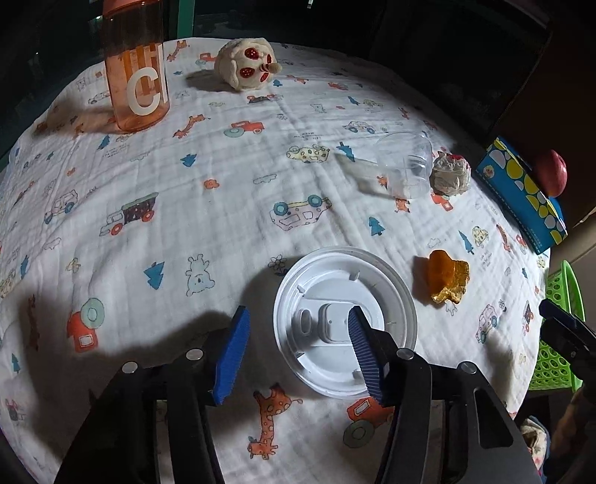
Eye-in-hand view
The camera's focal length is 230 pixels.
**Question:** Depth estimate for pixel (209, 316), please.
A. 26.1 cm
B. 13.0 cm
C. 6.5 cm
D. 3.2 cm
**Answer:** B. 13.0 cm

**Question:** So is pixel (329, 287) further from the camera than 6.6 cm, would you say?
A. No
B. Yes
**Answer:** B. Yes

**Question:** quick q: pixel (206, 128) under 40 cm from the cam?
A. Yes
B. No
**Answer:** A. Yes

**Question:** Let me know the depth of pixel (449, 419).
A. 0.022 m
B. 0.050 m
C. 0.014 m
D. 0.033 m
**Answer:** B. 0.050 m

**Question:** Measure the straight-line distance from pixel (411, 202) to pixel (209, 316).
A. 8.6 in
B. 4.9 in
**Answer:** A. 8.6 in

